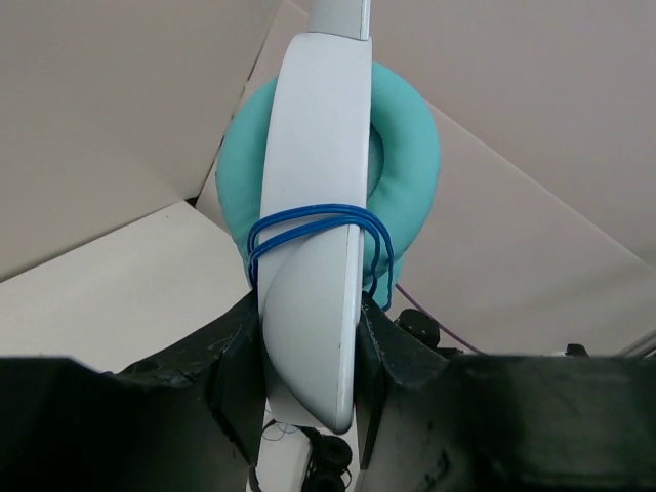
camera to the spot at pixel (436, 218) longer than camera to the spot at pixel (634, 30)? yes
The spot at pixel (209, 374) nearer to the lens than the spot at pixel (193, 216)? yes
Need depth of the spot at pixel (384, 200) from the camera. 13.4 centimeters
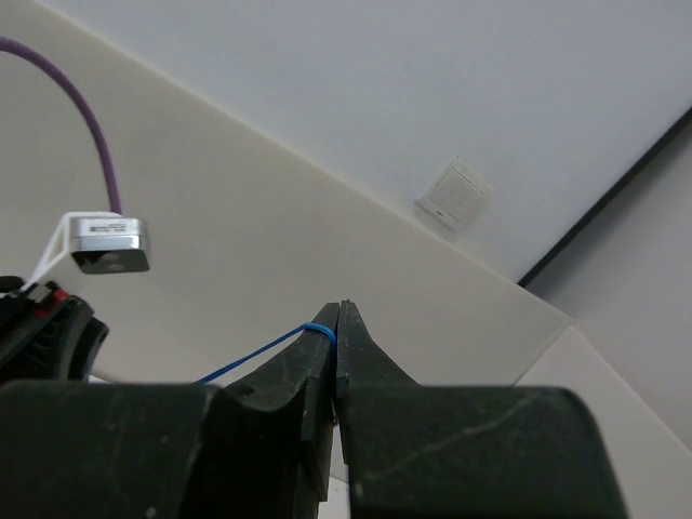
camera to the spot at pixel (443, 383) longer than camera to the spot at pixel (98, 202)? yes
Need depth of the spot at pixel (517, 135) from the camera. 63.5 centimeters
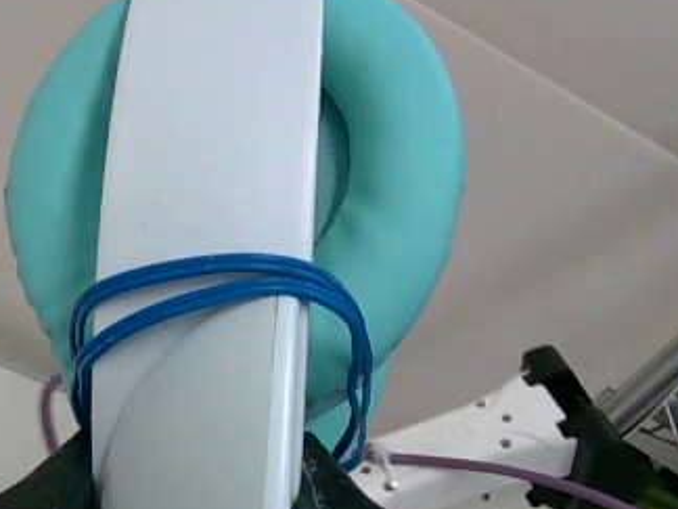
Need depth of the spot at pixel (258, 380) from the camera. 10.3 centimeters
